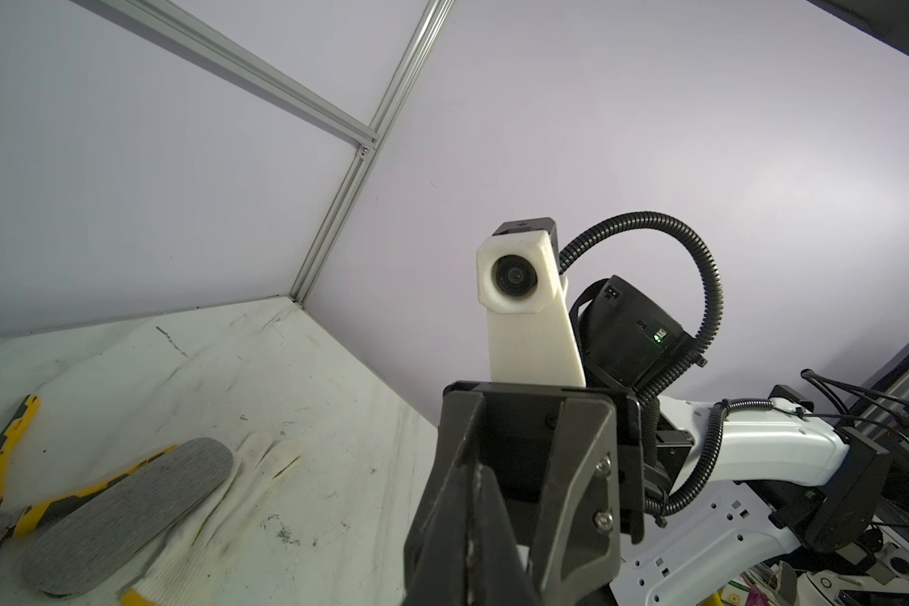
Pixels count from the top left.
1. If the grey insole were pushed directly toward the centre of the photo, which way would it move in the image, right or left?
right
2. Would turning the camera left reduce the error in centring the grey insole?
yes
